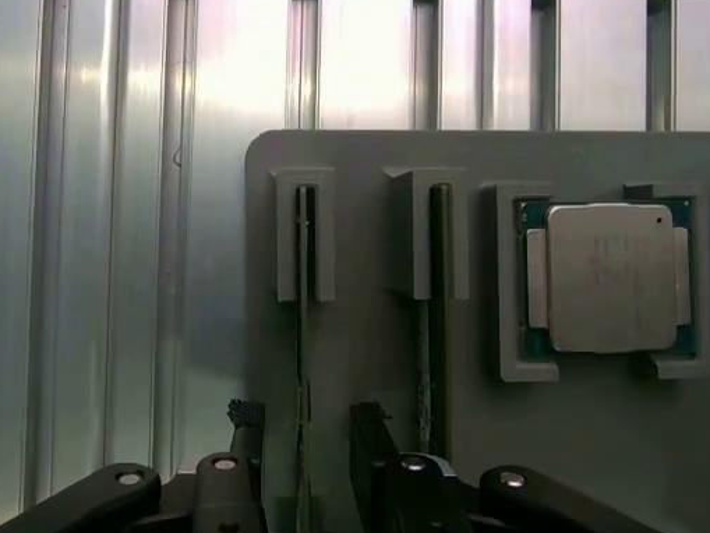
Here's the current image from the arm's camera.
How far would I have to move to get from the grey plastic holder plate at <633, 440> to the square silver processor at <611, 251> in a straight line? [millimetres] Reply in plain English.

The segment joining the grey plastic holder plate at <633, 440> and the square silver processor at <611, 251> has a length of 62mm.

